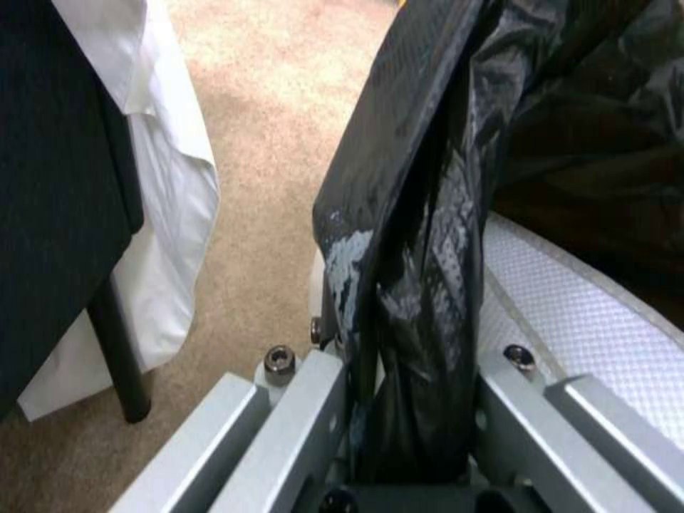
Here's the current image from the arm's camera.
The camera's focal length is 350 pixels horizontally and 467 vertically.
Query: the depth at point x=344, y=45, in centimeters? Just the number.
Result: 100.2
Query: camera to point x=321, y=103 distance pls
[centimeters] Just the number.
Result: 80.3
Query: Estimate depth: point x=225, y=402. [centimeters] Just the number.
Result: 7.7
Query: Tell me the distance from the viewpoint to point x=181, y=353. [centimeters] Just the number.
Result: 42.5
